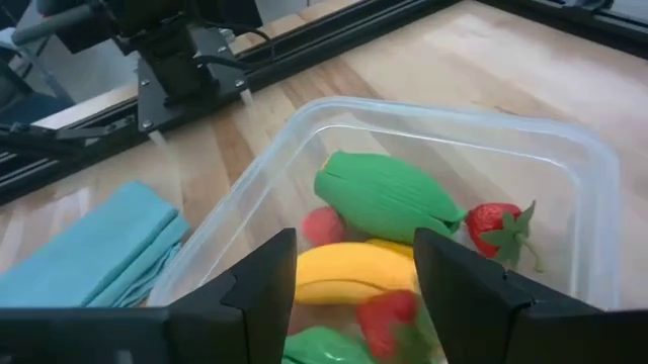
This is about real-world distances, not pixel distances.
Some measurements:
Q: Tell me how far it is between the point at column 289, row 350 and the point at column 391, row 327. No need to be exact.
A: 5 centimeters
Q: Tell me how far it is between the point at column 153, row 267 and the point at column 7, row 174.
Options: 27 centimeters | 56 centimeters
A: 27 centimeters
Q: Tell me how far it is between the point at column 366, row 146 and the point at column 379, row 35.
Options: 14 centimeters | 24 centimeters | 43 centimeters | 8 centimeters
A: 24 centimeters
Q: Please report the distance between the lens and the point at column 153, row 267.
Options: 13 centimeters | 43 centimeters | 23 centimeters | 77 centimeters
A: 23 centimeters
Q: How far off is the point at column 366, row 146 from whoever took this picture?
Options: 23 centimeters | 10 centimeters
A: 23 centimeters
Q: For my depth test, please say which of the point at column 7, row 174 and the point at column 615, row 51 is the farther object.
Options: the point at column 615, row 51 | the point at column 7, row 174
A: the point at column 7, row 174
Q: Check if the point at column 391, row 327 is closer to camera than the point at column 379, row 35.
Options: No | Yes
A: Yes
